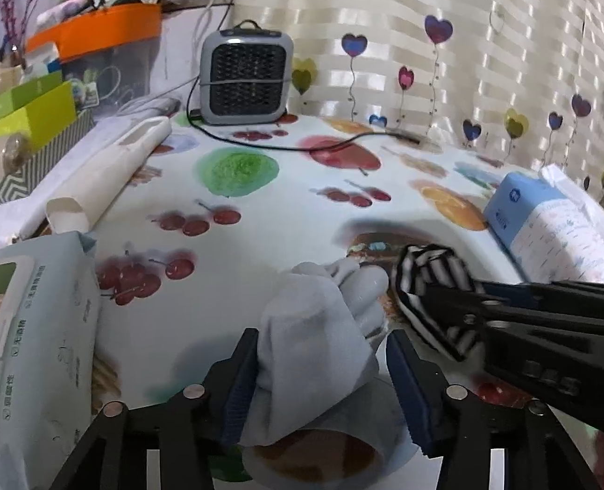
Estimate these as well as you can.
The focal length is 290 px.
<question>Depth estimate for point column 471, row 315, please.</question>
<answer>11.1 centimetres</answer>
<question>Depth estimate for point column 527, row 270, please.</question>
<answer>18.8 centimetres</answer>
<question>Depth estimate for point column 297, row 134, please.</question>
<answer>35.1 centimetres</answer>
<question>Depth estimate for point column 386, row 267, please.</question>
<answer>18.7 centimetres</answer>
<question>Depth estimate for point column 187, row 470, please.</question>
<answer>4.6 centimetres</answer>
